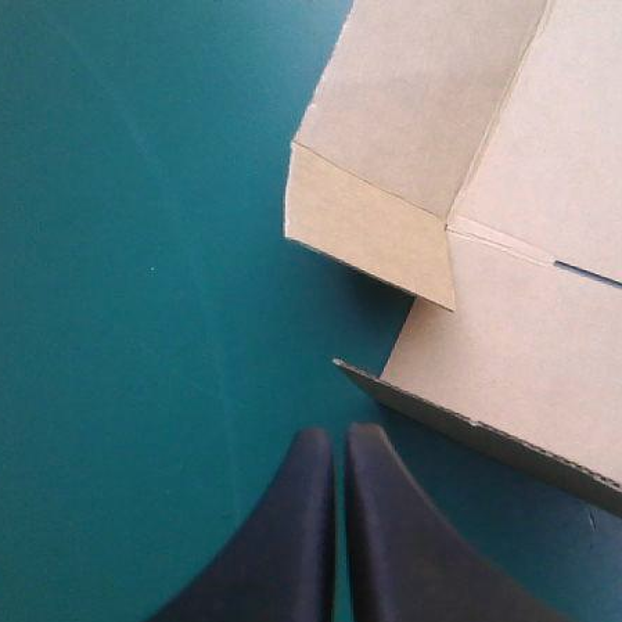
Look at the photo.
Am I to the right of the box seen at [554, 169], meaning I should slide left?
No
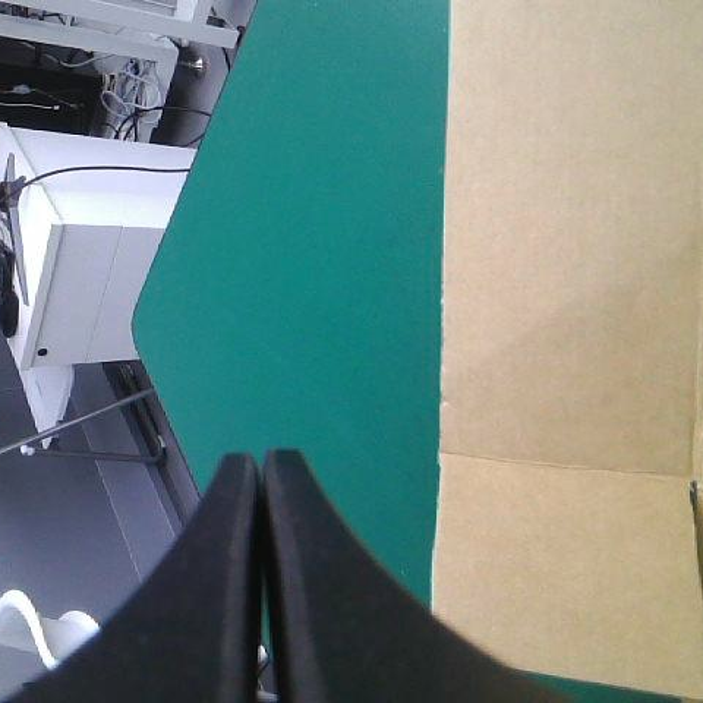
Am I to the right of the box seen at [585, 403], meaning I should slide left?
No
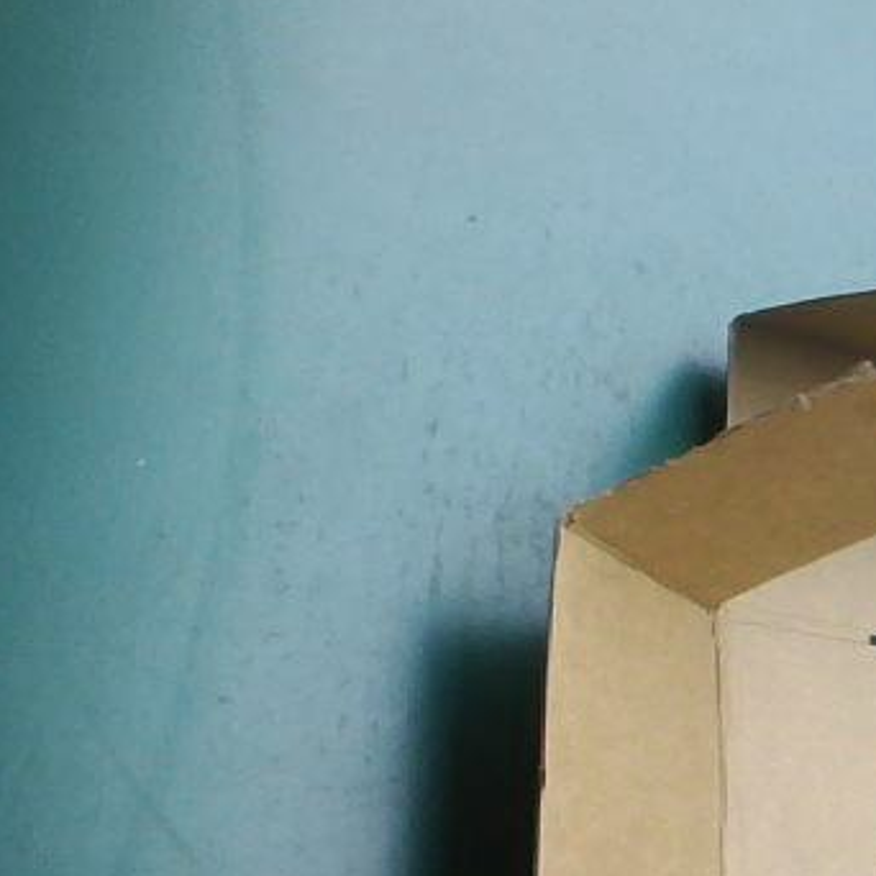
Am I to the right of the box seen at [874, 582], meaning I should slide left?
No
